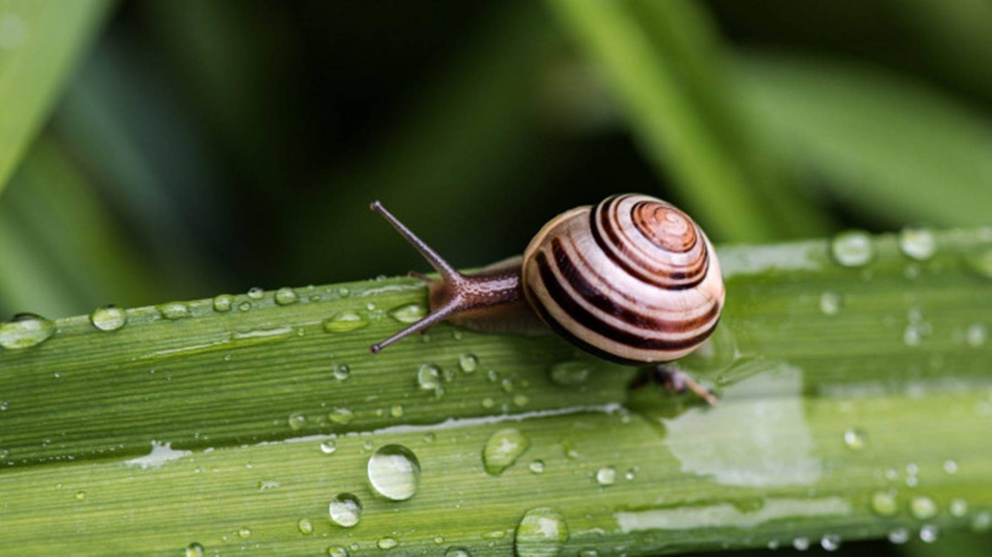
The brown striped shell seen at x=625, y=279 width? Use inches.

It's about 0.8 in across.

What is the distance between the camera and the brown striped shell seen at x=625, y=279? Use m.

It's about 0.126 m away.

